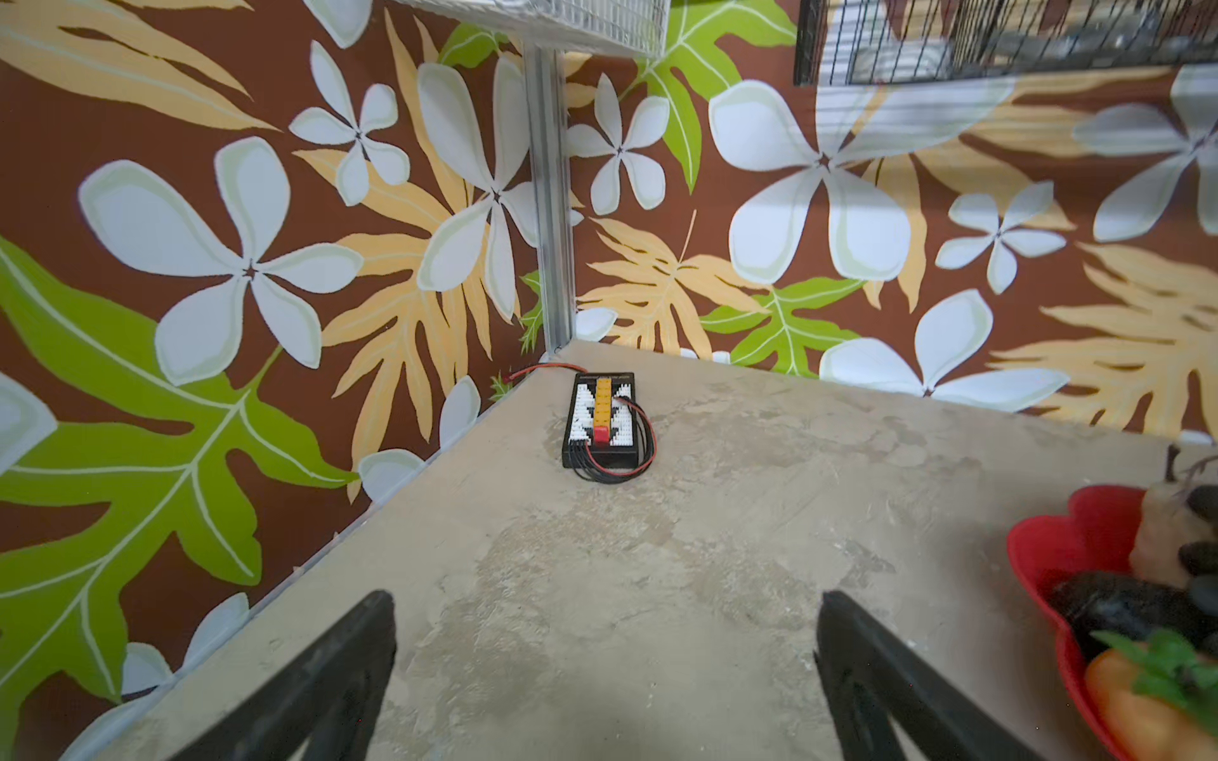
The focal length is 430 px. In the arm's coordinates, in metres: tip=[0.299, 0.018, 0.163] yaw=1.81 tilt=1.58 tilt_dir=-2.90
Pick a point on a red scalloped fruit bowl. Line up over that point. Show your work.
Red scalloped fruit bowl: at (1055, 545)
Spot straight below the gripper: below the picture
Error right in the picture ≈ 0.258 m
Error up in the picture ≈ 0.114 m
Picture right, in the arm's axes = (cos(yaw), sin(yaw)) = (cos(1.81), sin(1.81)) = (-0.237, 0.972)
Picture up, in the arm's axes = (-sin(yaw), cos(yaw)) = (-0.972, -0.237)
Move = error right × picture right + error up × picture up = 0.258 × (-0.237, 0.972) + 0.114 × (-0.972, -0.237) = (-0.172, 0.224) m
Goal = tip + move = (0.299, 0.018) + (-0.172, 0.224) = (0.127, 0.242) m
Length of the move = √((-0.172)² + 0.224²) = 0.282 m
Lined up before the move (within 0.02 m)? 0.282 ≥ 0.02, so no
